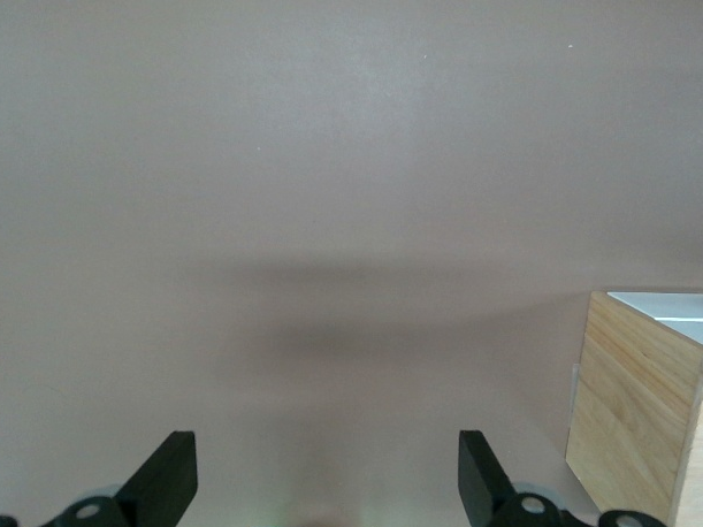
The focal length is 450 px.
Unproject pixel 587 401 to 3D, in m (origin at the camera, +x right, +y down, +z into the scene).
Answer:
(0.309, 0.180, 0.573)

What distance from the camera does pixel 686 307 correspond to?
0.502m

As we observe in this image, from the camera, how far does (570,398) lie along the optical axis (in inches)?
23.67

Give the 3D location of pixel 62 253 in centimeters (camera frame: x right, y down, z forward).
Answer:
(-36.2, -1.2, 56.0)

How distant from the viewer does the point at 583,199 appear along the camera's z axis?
540 millimetres

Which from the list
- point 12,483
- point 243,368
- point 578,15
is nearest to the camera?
point 578,15

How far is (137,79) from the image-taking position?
0.512 meters

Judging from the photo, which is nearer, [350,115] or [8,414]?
[350,115]

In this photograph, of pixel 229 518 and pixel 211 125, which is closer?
pixel 211 125

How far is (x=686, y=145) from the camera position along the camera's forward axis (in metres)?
0.527

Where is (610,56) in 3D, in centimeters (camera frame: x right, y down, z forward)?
(29.3, -23.4, 50.1)

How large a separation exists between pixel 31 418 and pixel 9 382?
5.8 cm

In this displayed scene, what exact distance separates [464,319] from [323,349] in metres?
0.188

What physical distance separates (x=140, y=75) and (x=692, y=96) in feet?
2.087

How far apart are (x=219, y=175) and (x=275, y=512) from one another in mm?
486

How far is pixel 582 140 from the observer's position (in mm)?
523

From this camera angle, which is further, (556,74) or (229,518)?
(229,518)

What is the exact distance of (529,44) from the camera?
499 mm

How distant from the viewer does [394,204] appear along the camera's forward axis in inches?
21.40

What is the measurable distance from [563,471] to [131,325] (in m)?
0.631

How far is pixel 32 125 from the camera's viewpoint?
20.67 inches

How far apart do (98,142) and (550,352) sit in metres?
0.625

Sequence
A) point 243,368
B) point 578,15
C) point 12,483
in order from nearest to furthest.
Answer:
point 578,15 < point 243,368 < point 12,483
